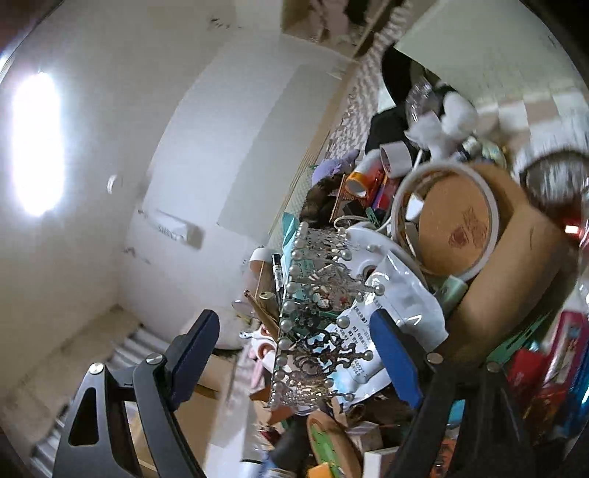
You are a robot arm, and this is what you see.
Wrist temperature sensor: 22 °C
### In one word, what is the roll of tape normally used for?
Sticking

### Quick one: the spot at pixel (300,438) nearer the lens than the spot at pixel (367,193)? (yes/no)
Yes

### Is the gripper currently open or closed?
The gripper is open.

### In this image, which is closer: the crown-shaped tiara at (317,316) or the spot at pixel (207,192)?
The crown-shaped tiara at (317,316)

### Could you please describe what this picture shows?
A robot gripper with dark fingers is positioned before a cluttered pile of assorted household items, including a silver ornament with pearl-like beads and a roll of tape, in a white-walled room.

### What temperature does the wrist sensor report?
22 °C

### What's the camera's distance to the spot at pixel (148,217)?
1137mm

